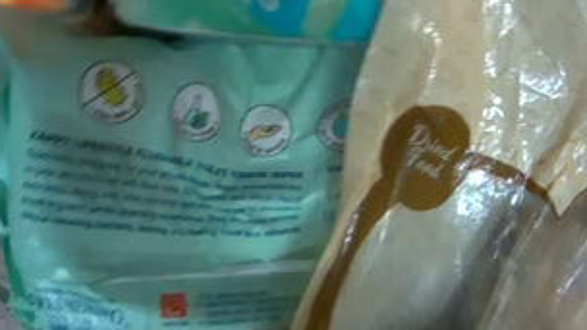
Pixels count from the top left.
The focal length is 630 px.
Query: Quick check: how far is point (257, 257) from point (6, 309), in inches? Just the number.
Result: 3.1
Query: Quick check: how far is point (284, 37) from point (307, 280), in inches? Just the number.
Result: 2.1
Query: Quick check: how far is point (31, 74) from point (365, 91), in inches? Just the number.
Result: 2.6
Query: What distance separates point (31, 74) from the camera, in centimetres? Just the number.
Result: 12.4
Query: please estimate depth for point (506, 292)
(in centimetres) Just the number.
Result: 14.0
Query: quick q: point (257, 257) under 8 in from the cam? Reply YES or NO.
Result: YES
